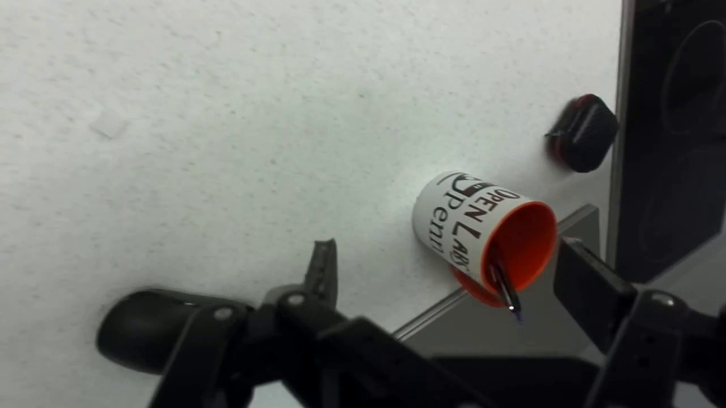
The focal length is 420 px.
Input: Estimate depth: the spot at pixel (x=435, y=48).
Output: roughly 14.1 inches
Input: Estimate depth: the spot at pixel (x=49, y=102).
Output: roughly 9.7 inches
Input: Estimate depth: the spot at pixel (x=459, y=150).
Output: roughly 15.9 inches
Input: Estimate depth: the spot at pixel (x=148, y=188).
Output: roughly 11.3 inches
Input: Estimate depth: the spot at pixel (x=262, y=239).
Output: roughly 13.3 inches
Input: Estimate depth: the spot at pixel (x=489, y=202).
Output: roughly 13.4 inches
